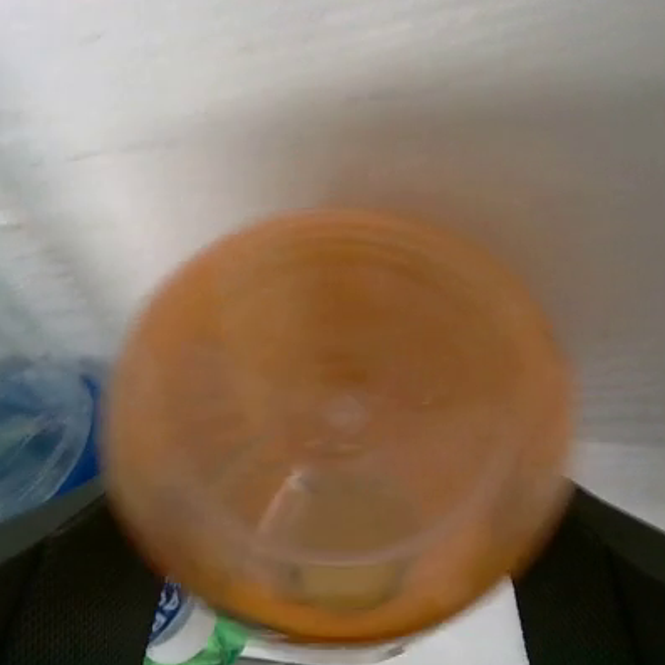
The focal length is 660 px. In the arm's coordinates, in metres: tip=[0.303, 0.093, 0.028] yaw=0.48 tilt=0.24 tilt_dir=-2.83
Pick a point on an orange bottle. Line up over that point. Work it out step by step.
Orange bottle: at (335, 419)
Going straight down, the gripper lands at: (359, 397)
Offset right in the picture ≈ 0.002 m
Offset up in the picture ≈ 0.021 m, after correcting for the viewing angle (in raw pixels, the point is below the landing spot)
Picture right, in the arm's axes = (cos(yaw), sin(yaw)) = (cos(0.48), sin(0.48)) = (0.887, 0.462)
Picture up, in the arm's axes = (-sin(yaw), cos(yaw)) = (-0.462, 0.887)
Move = offset right × picture right + offset up × picture up = 0.002 × (0.887, 0.462) + 0.021 × (-0.462, 0.887) = (-0.008, 0.020) m
New position = tip + move = (0.303, 0.093) + (-0.008, 0.020) = (0.295, 0.113) m
Length of the move = √((-0.008)² + 0.020²) = 0.022 m
Lined up already (within 0.02 m)? 0.022 ≥ 0.02, so no
